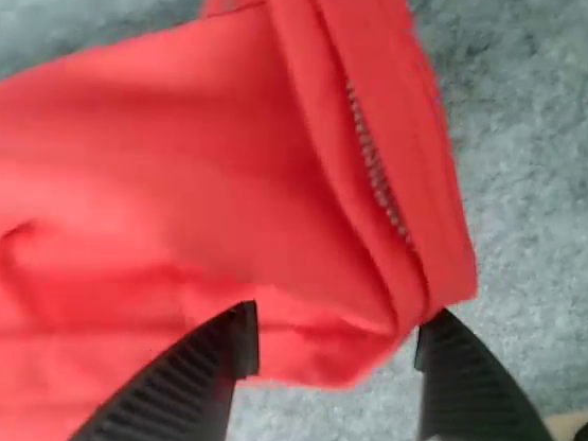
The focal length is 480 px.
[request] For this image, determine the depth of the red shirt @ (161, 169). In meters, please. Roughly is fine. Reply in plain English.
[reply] Approximately 0.12 metres.
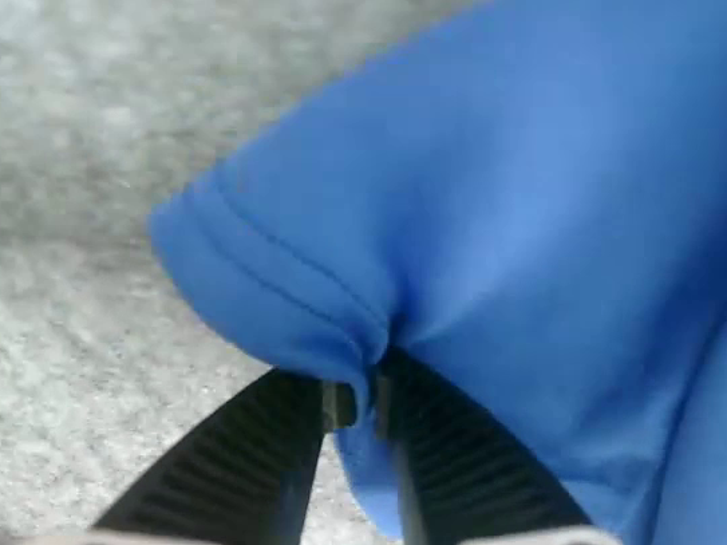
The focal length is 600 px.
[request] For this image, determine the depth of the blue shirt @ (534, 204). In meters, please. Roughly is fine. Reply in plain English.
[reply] Approximately 0.09 metres.
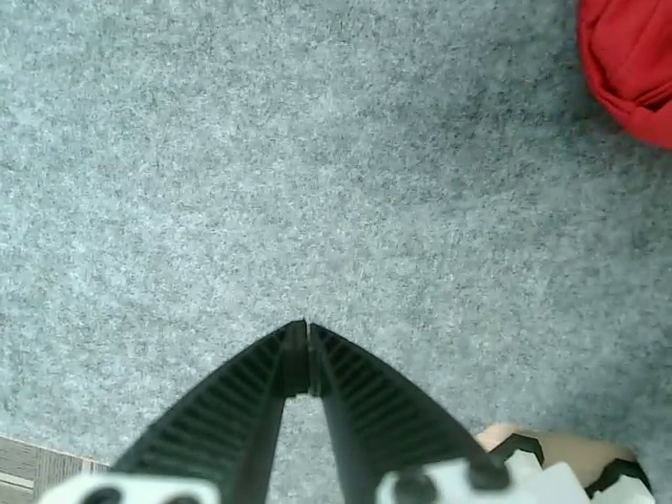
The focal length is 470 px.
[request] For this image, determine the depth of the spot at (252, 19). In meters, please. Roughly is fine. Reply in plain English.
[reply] Approximately 0.21 metres.
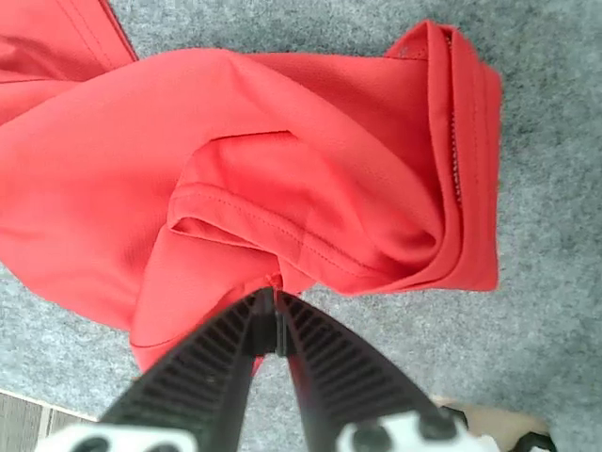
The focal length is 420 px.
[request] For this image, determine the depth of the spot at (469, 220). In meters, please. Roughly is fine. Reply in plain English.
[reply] Approximately 0.15 metres.
